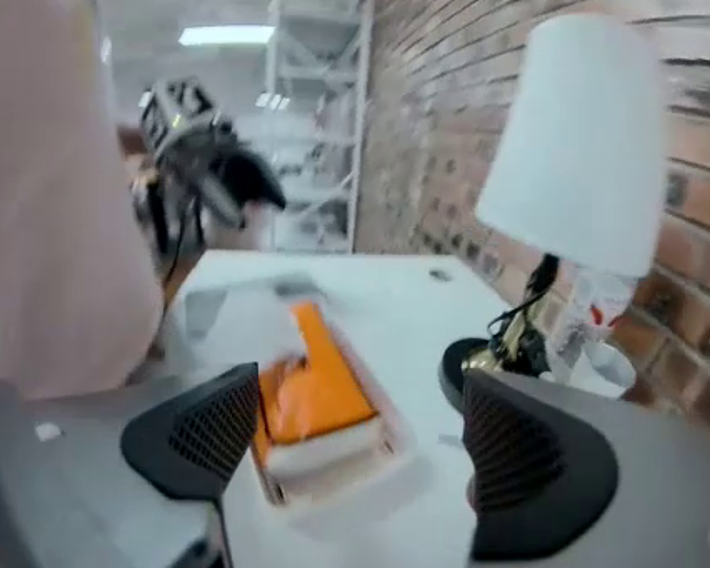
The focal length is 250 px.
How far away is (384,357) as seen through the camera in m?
0.347

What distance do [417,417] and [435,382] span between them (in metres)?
0.062

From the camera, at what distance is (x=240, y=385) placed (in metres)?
0.081

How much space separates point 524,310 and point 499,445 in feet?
0.693

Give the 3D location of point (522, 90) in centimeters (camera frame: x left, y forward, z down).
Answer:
(-13.7, 14.4, -15.4)

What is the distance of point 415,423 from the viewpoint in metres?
0.260

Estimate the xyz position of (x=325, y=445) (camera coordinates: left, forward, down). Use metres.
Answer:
(0.022, 0.176, 0.122)

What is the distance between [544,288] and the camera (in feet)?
0.671

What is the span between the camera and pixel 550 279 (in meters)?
0.199

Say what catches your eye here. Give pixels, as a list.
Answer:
- container (330, 470)
- tissue (232, 315)

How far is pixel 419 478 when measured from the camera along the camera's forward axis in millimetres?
206

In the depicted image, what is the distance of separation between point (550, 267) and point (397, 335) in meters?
0.242

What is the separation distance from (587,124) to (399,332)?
0.349m

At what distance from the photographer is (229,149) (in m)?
0.262

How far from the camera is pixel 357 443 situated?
0.618 ft
